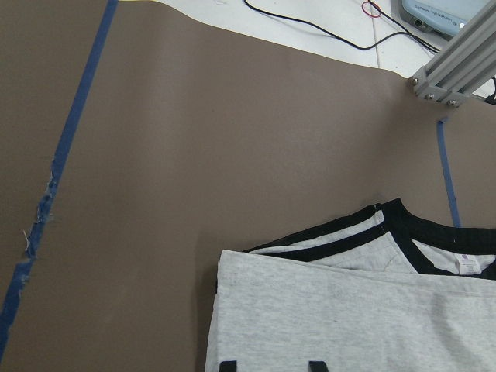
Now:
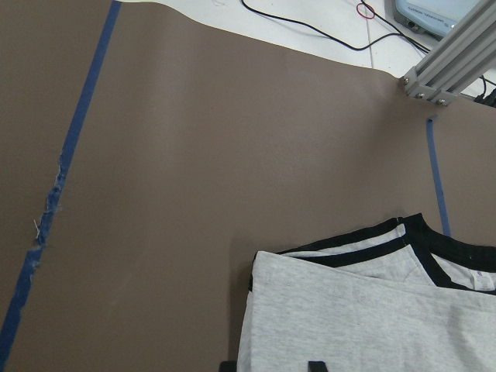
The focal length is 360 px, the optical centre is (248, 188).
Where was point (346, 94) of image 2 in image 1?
[352, 95]
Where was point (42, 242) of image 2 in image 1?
[32, 254]
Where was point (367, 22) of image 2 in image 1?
[373, 20]
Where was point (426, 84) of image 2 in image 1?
[436, 85]
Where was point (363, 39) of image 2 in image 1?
[368, 38]
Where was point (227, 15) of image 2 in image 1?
[229, 14]
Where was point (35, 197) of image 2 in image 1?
[25, 206]
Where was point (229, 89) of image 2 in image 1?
[231, 91]
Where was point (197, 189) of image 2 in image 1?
[196, 196]
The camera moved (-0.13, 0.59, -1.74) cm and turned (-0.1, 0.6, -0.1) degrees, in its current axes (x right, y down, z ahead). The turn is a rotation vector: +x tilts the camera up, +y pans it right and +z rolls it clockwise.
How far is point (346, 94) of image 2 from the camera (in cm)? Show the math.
In image 1: (352, 95)
Lens distortion: small
Corrected for the turn = (352, 95) rotated by (0.1, -0.6, 0.1) degrees = (348, 95)
Disparity in x = 348 − 346 = 2 px, too small to triangulate
Depth by eye ≈ 44.4 cm
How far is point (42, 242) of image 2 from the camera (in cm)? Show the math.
In image 1: (32, 254)
Lens distortion: small
Corrected for the turn = (32, 254) rotated by (0.1, -0.6, 0.1) degrees = (27, 253)
Disparity in x = 27 − 42 = -15 px
Pixels from centre = 27 − 248 = -221 px
Depth = (focal length × move right − pixels from centre × move ahead) ÷ disparity = (360 × (-0.13) − (-221) × (-1.74)) ÷ (-15) = (-46.8 − 384.54) ÷ (-15) = -431.34 ÷ (-15) = 28.8 cm
